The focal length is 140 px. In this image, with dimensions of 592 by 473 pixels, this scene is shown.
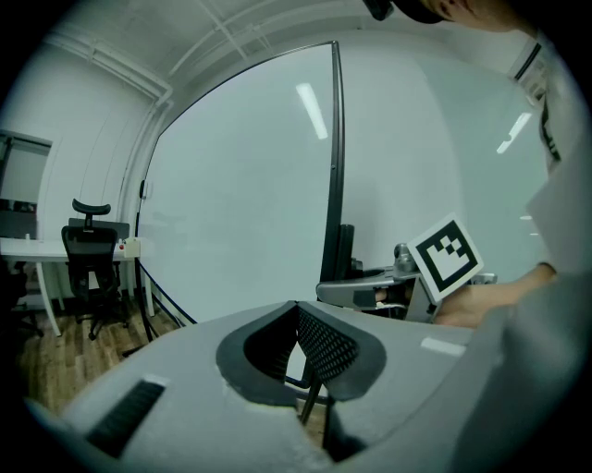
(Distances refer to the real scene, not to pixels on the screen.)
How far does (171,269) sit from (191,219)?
26.9cm

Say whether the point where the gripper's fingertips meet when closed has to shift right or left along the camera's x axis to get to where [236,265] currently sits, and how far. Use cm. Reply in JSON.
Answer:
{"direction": "left", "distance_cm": 18.4}

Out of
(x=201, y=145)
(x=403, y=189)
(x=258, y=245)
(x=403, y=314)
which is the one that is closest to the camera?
(x=403, y=314)

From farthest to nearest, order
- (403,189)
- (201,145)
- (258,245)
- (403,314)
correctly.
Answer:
1. (403,189)
2. (201,145)
3. (258,245)
4. (403,314)

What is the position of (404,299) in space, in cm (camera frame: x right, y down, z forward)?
(13.3, 8.2, 13.8)

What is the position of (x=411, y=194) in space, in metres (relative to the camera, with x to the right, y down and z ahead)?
(0.534, -0.186, 0.536)

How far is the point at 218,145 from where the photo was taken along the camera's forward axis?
0.425 meters

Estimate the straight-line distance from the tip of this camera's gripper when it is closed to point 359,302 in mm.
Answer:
100

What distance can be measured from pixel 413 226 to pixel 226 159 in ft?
2.659

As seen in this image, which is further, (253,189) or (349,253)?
(253,189)

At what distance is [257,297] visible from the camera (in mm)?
361

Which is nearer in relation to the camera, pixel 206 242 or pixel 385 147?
pixel 206 242

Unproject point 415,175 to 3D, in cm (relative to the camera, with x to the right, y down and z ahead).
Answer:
(57.6, -28.2, 52.9)

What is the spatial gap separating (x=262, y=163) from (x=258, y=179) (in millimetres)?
50

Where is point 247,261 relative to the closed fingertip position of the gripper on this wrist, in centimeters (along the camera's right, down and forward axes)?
(-14.6, 2.5, 26.2)

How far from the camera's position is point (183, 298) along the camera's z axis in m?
0.458

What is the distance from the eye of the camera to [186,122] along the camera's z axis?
0.520 meters

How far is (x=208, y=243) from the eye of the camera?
1.350 feet

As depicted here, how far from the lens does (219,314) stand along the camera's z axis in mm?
399

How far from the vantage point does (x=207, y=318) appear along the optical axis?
1.369ft

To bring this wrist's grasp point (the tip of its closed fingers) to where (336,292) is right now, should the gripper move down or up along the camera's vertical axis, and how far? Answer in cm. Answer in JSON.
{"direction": "down", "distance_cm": 2.8}

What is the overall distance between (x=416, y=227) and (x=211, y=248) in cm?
83.3

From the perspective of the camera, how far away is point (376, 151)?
59.0cm

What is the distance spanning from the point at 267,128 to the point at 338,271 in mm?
451

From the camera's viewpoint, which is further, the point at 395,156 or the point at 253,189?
the point at 395,156

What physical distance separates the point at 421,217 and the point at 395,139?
431 millimetres

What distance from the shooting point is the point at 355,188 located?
0.617 metres
